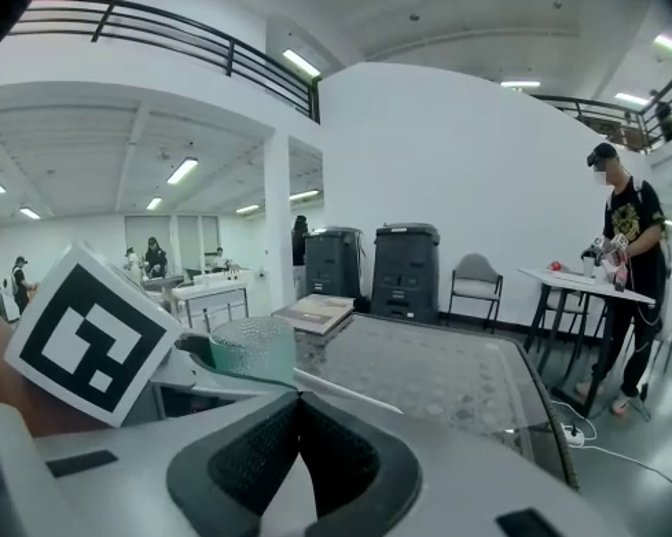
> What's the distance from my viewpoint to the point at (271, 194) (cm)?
229.0 centimetres
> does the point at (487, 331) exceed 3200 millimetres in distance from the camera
no
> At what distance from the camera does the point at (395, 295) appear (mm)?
1873 millimetres
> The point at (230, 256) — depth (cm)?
519.0 centimetres
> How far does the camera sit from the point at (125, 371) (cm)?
6.3 centimetres
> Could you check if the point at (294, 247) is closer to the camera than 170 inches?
yes
